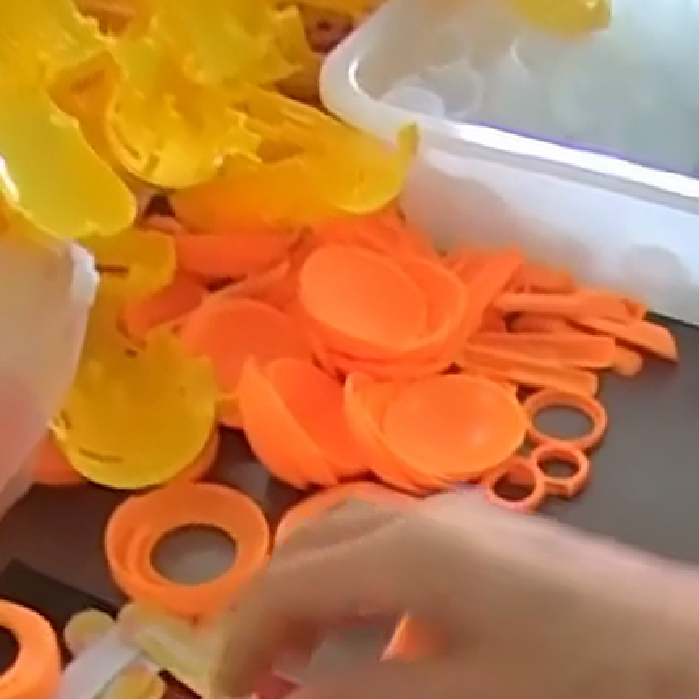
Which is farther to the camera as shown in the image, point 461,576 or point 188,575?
point 188,575

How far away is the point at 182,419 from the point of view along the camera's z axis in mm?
469

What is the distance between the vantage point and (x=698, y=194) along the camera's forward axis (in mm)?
475

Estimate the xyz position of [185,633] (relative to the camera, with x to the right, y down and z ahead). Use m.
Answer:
(-0.056, 0.097, 0.418)

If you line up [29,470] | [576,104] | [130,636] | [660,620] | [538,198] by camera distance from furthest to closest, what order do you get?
[576,104]
[538,198]
[29,470]
[130,636]
[660,620]

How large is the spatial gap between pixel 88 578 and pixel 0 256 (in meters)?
0.12

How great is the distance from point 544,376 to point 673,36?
0.21 m

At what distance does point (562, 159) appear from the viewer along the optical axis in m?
0.49

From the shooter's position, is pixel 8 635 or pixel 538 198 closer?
pixel 8 635

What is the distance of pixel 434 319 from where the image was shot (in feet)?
1.64

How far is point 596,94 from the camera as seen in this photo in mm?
592

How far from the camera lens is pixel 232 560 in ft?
1.52

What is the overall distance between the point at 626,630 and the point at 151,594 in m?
0.20

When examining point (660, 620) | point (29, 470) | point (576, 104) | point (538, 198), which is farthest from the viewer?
point (576, 104)

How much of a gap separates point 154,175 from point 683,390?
0.803 feet

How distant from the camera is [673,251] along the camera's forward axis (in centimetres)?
50.7

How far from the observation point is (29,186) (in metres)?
0.46

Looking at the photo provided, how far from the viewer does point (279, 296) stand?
0.54 metres

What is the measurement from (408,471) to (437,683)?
0.534 ft

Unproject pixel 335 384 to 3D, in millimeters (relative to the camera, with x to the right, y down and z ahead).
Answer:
(-6, 14, 502)

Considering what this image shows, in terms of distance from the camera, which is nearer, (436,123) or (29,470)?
(29,470)

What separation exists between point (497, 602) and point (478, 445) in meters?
0.18

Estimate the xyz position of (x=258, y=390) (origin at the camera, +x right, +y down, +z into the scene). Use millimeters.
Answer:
(-34, 15, 455)
